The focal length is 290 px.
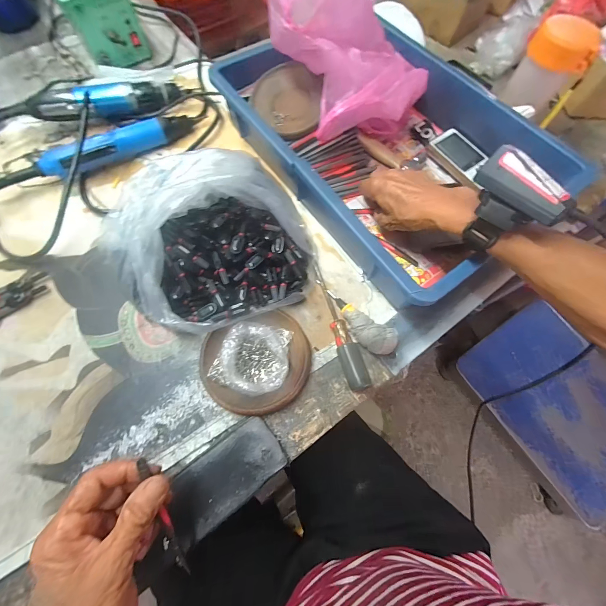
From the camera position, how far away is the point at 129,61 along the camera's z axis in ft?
1.624

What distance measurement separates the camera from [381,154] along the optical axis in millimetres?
420

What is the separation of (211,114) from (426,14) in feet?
1.488

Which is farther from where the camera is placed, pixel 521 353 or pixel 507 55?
pixel 521 353

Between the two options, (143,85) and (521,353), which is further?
(521,353)

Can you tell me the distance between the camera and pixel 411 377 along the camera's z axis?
950mm

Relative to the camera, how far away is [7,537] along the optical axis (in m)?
0.262

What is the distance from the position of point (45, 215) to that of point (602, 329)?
2.088 ft

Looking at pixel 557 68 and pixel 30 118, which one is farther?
pixel 30 118

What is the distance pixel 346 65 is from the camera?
323 mm

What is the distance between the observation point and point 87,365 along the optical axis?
12.62 inches

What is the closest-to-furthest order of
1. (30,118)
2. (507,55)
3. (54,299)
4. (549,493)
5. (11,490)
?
(11,490) → (54,299) → (30,118) → (507,55) → (549,493)

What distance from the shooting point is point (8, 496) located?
27.0cm

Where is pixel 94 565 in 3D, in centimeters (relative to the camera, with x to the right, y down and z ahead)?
(-12.3, 15.6, 17.3)

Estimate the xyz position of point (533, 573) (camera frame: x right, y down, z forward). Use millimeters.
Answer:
(606, 709, 766)

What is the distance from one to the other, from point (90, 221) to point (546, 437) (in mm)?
1129

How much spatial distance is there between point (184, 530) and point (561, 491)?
948 millimetres

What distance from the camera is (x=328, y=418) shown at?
0.309 m

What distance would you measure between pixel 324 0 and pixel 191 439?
0.505 meters

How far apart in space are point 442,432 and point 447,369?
0.193 metres

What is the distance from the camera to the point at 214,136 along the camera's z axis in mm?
446

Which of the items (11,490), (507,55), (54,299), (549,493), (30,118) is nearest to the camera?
(11,490)

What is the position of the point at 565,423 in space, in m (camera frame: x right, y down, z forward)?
(0.718, 0.329, 0.799)
